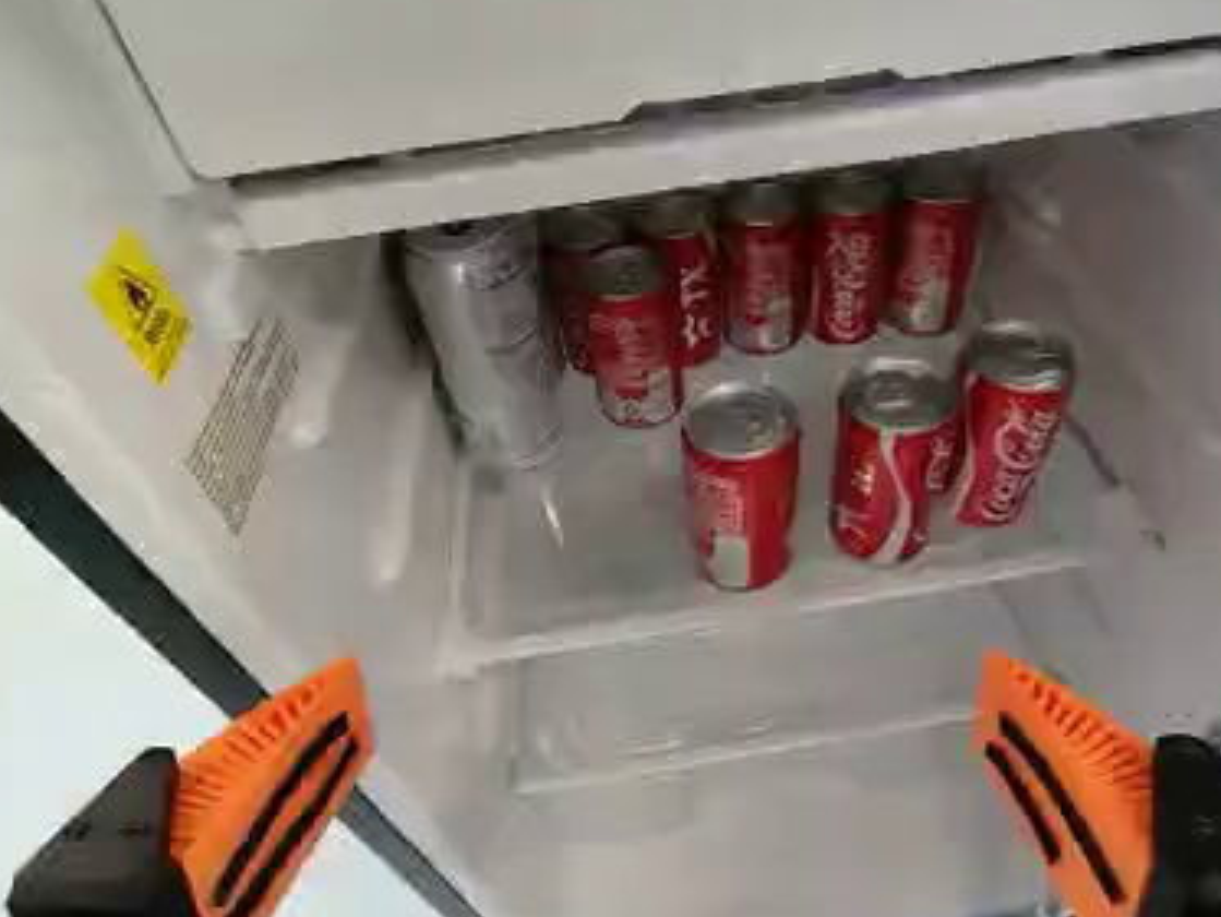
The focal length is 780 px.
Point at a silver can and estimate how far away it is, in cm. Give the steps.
Location: (482, 329)
Edges: (435, 356), (551, 335)
Size in the image = √((551 − 435)² + (356 − 335)²) = 118 px
True size ≈ 6.5 cm
Distance = focal length × true size / size in the image = 780 × 6.5 / 118 = 43.0 cm
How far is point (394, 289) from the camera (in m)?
0.415
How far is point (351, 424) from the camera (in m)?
0.336
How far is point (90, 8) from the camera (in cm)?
18.4
